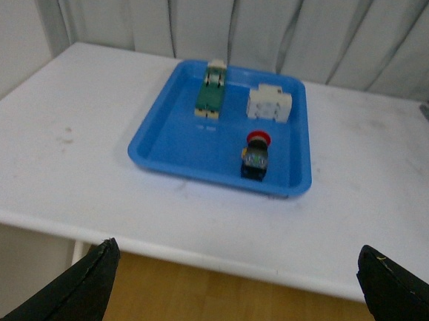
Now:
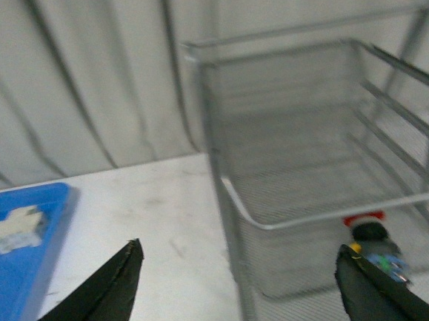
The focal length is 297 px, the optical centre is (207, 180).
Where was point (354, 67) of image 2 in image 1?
out of view
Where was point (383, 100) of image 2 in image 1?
out of view
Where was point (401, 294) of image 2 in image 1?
on the gripper
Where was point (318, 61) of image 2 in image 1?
out of view
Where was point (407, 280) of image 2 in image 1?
out of view
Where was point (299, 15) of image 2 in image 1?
out of view
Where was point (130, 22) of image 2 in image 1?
out of view
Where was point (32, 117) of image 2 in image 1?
out of view
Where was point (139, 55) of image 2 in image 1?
out of view
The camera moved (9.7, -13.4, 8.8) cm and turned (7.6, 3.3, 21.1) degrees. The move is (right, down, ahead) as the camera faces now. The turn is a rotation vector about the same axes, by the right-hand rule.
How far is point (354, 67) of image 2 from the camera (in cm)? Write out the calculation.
Match in image 1: out of view, so can't triangulate
Depth by eye: about 48.3 cm
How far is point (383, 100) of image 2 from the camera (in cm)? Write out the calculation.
Match in image 1: out of view, so can't triangulate
Depth by eye: about 42.9 cm
